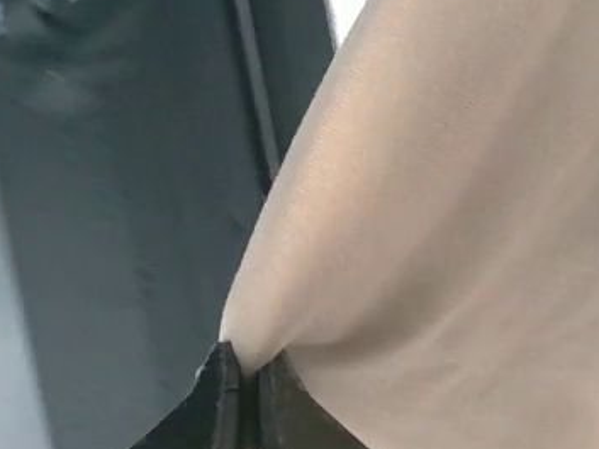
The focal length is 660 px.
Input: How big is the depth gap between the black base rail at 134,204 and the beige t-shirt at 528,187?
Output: The distance from the camera to the black base rail at 134,204 exceeds that to the beige t-shirt at 528,187 by 76 millimetres.
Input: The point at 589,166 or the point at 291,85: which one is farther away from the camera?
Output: Of the point at 589,166 and the point at 291,85, the one sitting further away is the point at 291,85.
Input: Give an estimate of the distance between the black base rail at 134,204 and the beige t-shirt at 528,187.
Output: Straight-line distance, the black base rail at 134,204 to the beige t-shirt at 528,187: 151 millimetres.
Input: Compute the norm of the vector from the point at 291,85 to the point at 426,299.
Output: The real-world distance between the point at 291,85 and the point at 426,299 is approximately 102 millimetres.
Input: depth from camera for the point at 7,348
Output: Along the camera's viewing axis, the point at 7,348 is 299 millimetres out.
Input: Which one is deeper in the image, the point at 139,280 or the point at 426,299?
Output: Out of the point at 426,299 and the point at 139,280, the one further from the camera is the point at 139,280.
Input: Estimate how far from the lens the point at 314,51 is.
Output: The estimated depth of the point at 314,51 from the camera is 240 millimetres.
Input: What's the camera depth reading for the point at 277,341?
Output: The depth of the point at 277,341 is 132 millimetres.
